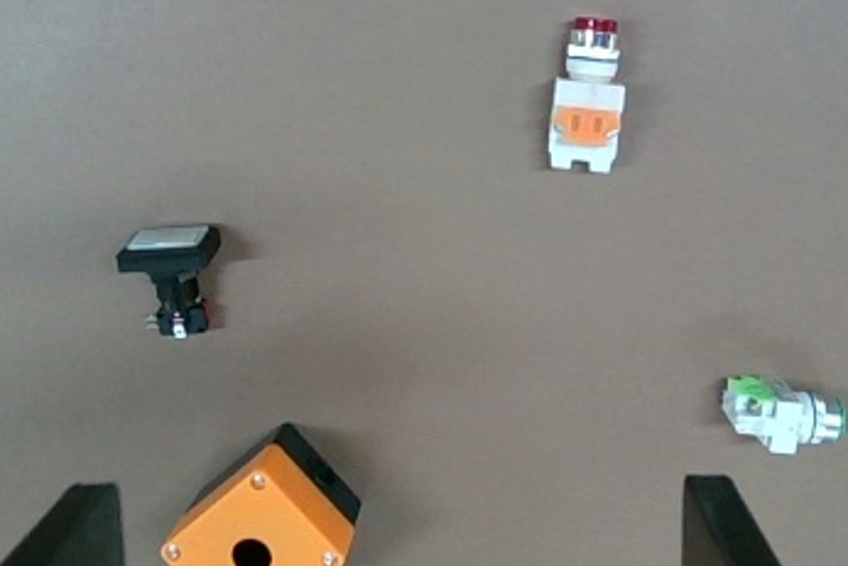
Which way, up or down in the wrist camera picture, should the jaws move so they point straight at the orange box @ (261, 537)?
Down.
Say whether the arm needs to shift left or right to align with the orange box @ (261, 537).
Left.
